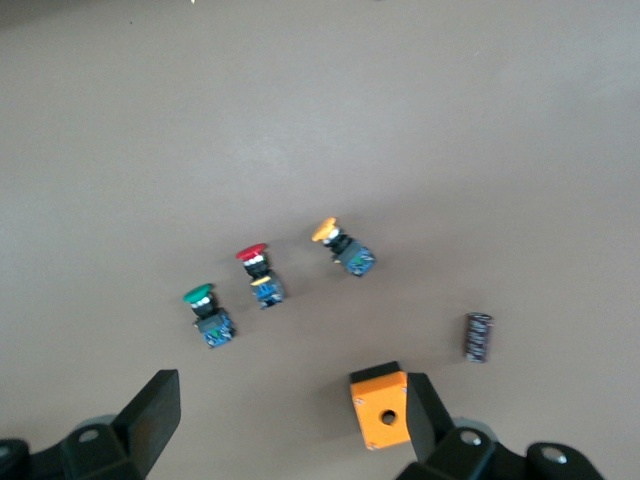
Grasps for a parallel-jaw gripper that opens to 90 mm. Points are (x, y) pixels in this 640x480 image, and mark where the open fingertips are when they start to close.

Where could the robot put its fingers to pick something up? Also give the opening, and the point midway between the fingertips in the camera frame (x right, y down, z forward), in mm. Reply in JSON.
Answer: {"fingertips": [[328, 264], [359, 231]], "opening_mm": 59, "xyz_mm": [27, 8, 509]}

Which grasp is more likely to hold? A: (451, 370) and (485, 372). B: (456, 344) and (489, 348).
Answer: B

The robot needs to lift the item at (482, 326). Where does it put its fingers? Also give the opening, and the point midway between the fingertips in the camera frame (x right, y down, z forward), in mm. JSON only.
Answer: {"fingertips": [[464, 363], [481, 303]], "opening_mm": 89, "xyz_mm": [208, 128, 532]}

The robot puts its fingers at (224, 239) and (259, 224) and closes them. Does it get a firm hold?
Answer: No

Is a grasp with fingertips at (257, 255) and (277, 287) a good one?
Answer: No

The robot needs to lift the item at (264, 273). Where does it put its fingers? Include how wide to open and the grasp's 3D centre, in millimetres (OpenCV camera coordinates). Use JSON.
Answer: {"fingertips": [[245, 282], [280, 265]], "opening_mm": 51, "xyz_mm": [-78, 43, 510]}

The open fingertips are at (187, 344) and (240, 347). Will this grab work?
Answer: No

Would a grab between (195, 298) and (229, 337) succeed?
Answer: No

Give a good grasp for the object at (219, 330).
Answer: [[200, 337], [224, 297]]

